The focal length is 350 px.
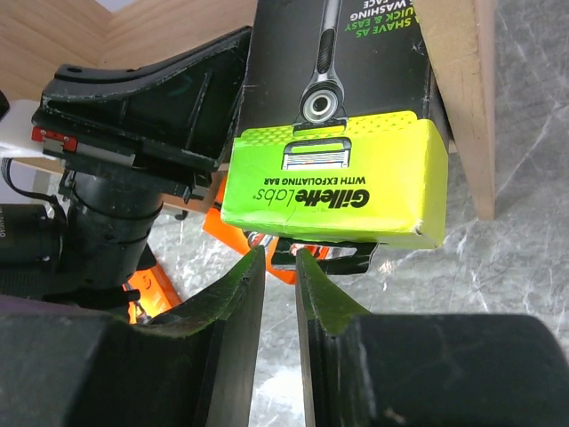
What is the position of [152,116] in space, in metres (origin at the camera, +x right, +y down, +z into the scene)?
(-0.081, -0.055, 0.203)

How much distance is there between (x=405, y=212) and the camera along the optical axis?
13.1cm

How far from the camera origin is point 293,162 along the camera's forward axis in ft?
0.530

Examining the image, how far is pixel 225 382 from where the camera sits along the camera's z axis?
0.272 ft

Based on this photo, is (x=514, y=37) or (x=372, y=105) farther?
(x=514, y=37)

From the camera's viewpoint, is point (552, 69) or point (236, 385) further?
point (552, 69)

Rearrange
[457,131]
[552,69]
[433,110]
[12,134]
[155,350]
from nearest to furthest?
[155,350] → [433,110] → [457,131] → [12,134] → [552,69]

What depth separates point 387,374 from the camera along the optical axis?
31mm

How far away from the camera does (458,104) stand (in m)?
0.141

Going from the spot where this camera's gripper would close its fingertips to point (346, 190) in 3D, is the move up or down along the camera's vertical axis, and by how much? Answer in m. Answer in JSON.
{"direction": "up", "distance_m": 0.027}

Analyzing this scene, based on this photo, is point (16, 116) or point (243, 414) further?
point (16, 116)

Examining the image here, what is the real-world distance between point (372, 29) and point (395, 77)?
1.07 inches

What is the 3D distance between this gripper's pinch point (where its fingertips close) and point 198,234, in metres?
0.431

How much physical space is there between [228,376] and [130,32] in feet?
1.339

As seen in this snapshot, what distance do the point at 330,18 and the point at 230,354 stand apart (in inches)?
5.96

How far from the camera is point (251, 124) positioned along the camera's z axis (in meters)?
0.178

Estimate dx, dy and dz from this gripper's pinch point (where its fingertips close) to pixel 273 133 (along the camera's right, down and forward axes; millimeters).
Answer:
(-3, -56, 21)

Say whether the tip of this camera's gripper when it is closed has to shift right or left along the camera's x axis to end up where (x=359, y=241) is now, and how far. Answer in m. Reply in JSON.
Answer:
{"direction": "right", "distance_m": 0.038}

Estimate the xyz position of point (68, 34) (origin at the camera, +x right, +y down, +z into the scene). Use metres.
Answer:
(-0.237, -0.188, 0.366)

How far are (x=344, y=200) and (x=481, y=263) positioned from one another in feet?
0.884

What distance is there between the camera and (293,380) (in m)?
0.423

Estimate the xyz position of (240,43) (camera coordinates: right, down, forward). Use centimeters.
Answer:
(-3.0, -9.8, 20.1)

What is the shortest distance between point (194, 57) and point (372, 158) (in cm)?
12.4

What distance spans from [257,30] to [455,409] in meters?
0.197

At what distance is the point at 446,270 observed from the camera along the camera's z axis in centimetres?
36.2

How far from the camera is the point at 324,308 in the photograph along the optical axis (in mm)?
83

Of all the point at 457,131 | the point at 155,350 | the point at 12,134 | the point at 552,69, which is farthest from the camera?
the point at 552,69
